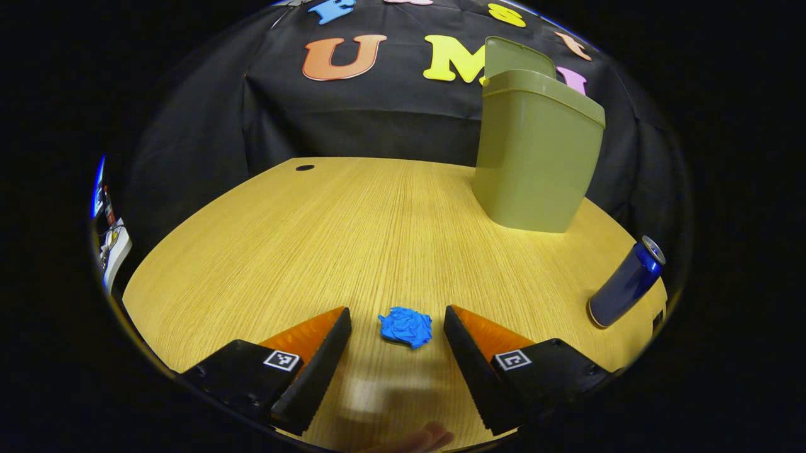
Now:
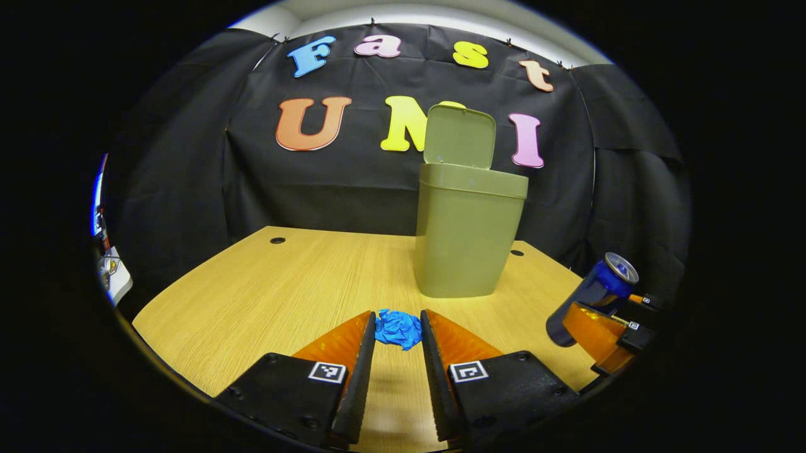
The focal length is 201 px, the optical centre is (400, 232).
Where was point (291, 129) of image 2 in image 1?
[320, 63]
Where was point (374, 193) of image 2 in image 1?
[418, 120]
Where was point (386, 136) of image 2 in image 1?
[429, 66]
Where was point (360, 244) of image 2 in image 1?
[404, 171]
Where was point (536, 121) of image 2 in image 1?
[583, 78]
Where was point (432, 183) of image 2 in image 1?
[512, 87]
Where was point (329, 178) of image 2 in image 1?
[366, 104]
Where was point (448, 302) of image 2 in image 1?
[526, 234]
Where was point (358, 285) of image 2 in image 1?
[412, 208]
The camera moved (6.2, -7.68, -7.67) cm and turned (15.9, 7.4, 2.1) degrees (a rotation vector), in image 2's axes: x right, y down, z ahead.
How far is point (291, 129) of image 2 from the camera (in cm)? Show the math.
Match in image 1: (320, 63)
Lens distortion: too large to triangulate
Depth by eye ≈ 58.7 cm
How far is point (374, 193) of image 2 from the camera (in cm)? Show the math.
Match in image 1: (418, 120)
Lens distortion: too large to triangulate
Depth by eye ≈ 70.7 cm
